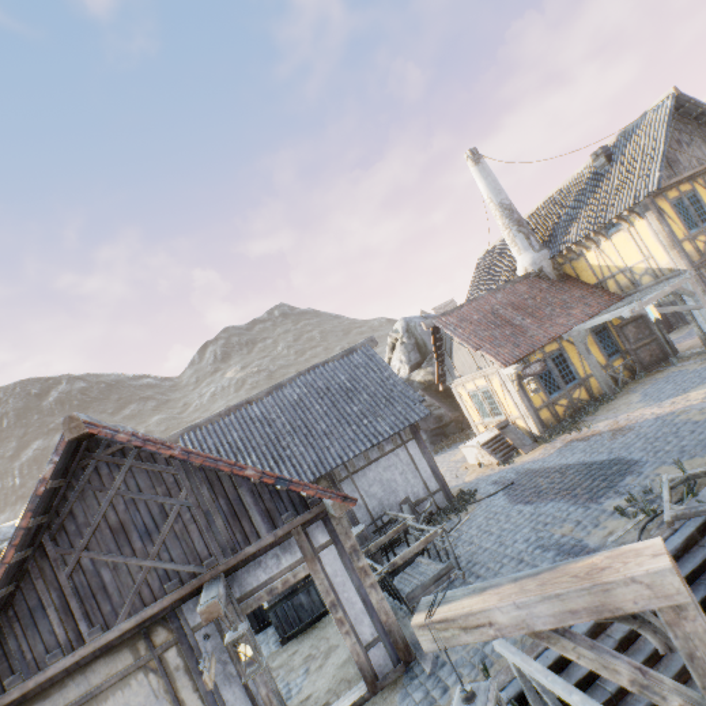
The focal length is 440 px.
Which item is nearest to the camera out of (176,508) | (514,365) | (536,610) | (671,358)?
(536,610)

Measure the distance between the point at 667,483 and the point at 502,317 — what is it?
996 centimetres

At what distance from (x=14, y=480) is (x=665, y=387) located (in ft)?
314

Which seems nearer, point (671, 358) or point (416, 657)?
point (416, 657)

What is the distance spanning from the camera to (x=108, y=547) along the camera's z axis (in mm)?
6512

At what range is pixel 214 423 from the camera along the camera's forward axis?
13956mm

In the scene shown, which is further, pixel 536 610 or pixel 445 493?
pixel 445 493

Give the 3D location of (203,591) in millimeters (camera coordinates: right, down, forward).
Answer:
(-2110, 3374, 6217)

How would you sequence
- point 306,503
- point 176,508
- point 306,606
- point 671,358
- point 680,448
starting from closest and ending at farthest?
1. point 176,508
2. point 306,503
3. point 680,448
4. point 306,606
5. point 671,358

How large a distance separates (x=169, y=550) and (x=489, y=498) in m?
9.20

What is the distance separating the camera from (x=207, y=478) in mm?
7054

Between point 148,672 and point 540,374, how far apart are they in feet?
47.0

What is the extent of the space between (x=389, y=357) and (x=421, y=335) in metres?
3.16

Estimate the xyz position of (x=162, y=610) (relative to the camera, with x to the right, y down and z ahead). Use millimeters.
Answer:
(-2883, 3907, 6677)

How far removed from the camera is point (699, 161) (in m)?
15.9

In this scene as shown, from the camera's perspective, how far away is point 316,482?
42.1 ft

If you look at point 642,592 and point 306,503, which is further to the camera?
point 306,503

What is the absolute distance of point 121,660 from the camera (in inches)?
254

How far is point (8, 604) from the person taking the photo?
6.05 metres

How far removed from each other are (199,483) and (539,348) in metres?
13.4

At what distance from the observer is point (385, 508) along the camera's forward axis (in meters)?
13.2

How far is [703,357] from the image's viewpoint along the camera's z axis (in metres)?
15.1

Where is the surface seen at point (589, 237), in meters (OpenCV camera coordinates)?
(9.54, -4.65, 17.33)
